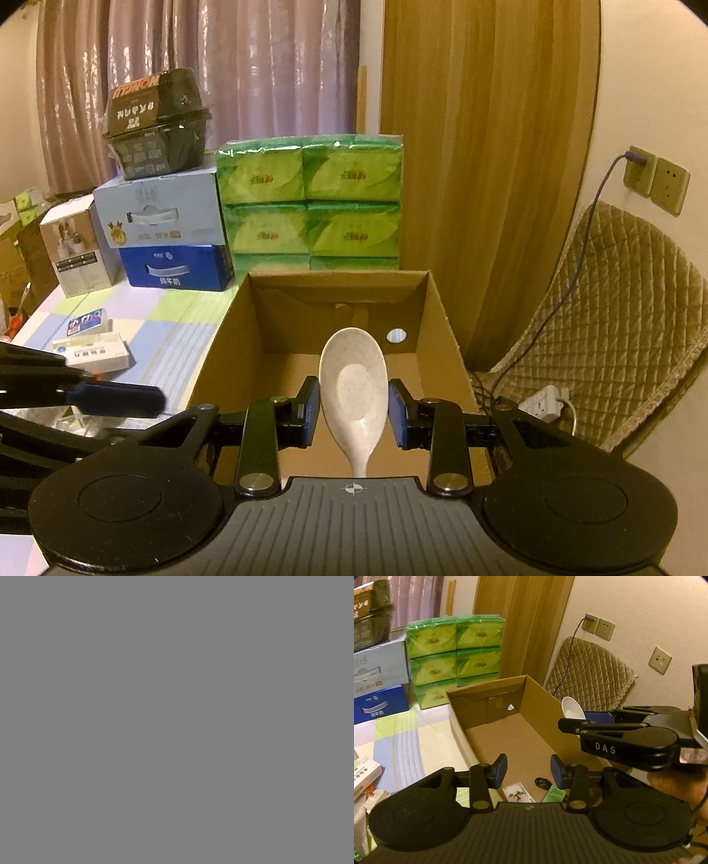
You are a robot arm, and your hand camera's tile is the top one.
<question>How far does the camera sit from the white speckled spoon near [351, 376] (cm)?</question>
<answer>Maybe 15.5 centimetres.</answer>
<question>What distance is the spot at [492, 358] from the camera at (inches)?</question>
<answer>Roughly 37.7 inches.</answer>
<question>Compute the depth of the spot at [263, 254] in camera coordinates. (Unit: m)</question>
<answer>I'd say 0.491 metres.</answer>
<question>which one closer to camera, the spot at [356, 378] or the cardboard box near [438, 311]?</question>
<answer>The spot at [356, 378] is the nearer one.</answer>
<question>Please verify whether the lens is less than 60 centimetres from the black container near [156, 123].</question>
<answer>Yes</answer>
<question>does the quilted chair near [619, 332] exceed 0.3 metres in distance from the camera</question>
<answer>Yes</answer>
